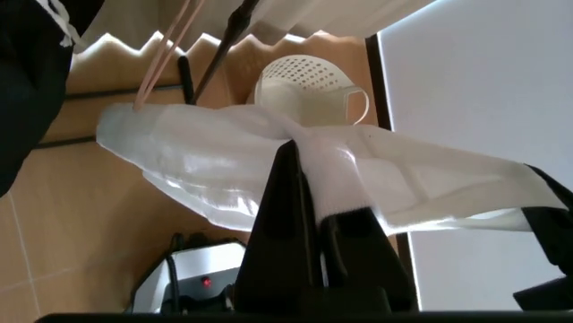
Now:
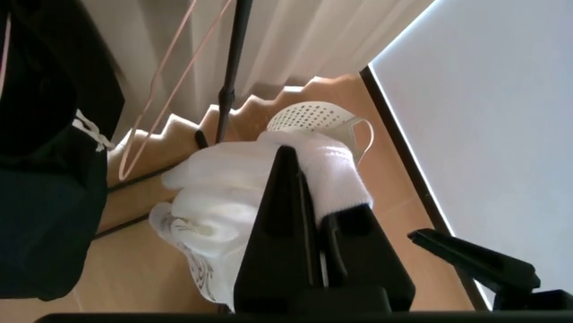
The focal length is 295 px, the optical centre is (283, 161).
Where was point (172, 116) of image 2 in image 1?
[157, 33]
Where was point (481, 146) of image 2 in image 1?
[462, 146]
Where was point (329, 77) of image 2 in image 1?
[334, 35]
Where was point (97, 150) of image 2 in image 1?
[61, 43]
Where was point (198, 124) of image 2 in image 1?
[185, 50]
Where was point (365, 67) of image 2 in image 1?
[373, 35]
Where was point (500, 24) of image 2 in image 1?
[525, 27]
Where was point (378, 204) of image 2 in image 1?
hidden
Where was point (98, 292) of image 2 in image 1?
[40, 206]
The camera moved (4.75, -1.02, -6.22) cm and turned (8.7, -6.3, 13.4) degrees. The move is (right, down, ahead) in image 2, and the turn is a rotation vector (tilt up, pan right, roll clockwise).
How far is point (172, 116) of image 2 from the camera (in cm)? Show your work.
Match in image 1: (157, 33)
Lens distortion: small
With the camera's turn undone = (157, 33) rotated by (-8.7, 6.3, -13.4) degrees = (179, 113)
Disparity in x = 179 - 172 = 7 px, too small to triangulate
Estimated depth ≈ 137.5 cm
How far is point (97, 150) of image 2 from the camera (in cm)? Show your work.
Match in image 1: (61, 43)
Lens distortion: small
With the camera's turn undone = (61, 43) rotated by (-8.7, 6.3, -13.4) degrees = (100, 143)
Disparity in y = 143 - 150 = -7 px, too small to triangulate
Estimated depth ≈ 52.9 cm
